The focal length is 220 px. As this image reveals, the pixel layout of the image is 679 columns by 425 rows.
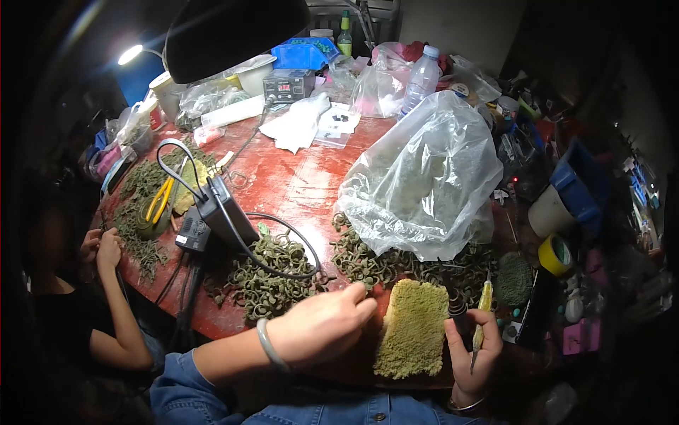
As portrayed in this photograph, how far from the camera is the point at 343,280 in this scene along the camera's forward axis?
32.5 cm

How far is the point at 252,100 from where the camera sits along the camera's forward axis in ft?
1.542

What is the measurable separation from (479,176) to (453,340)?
0.674ft

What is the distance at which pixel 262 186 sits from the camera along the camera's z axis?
39.8cm

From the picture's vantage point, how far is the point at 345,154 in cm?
44.3

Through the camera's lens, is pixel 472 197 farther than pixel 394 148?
No

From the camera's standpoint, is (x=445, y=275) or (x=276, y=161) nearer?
(x=445, y=275)

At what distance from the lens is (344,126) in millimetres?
482

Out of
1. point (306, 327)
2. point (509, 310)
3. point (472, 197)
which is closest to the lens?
point (306, 327)

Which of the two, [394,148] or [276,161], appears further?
[276,161]

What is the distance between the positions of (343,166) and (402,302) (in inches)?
11.02

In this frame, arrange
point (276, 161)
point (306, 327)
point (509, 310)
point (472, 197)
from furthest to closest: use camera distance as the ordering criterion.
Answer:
point (276, 161) > point (509, 310) > point (472, 197) > point (306, 327)

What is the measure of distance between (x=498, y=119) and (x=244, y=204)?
705mm

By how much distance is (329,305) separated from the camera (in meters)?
0.223

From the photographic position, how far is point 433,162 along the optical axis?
269mm

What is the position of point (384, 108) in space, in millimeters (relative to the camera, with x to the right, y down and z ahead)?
(87, -290, 495)

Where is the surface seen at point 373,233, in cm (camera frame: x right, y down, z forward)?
(3.0, 1.3, 27.6)

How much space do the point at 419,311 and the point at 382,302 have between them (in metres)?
0.064

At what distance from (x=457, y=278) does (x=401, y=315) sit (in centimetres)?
13.5

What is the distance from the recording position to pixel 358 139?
470 millimetres

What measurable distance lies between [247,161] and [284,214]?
168 millimetres

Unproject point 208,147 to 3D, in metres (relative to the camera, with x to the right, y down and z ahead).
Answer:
(-0.361, -0.193, 0.445)

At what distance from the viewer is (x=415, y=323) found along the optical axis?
25.8 centimetres
